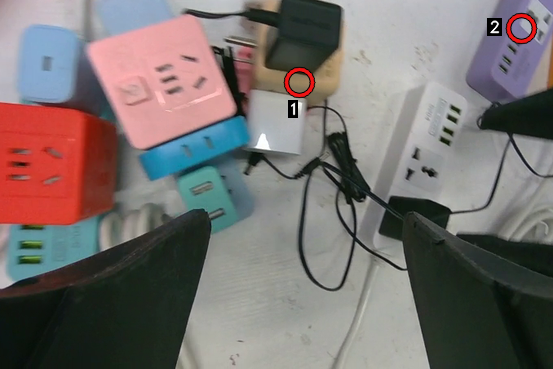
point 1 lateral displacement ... 0.8 centimeters left
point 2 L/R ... right
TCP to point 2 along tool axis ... 24.5 centimeters
